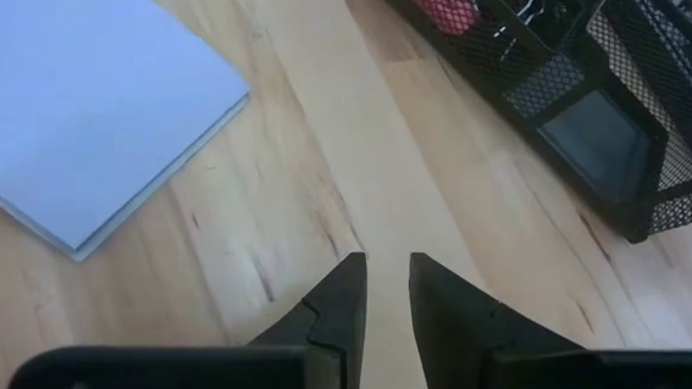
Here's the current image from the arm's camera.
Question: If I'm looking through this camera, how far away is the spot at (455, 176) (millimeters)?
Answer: 172 mm

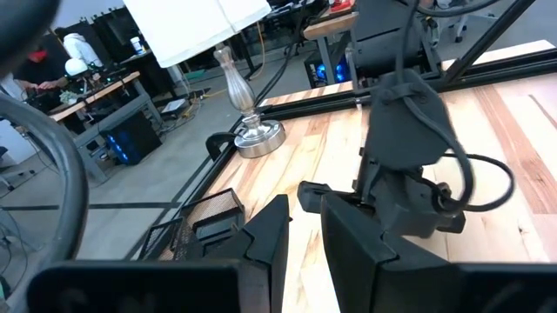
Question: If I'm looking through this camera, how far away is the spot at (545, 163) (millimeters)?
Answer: 384 mm

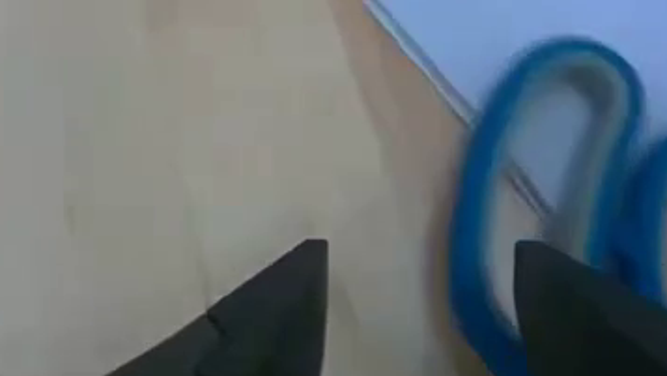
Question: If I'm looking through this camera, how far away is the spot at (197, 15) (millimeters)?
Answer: 146 mm

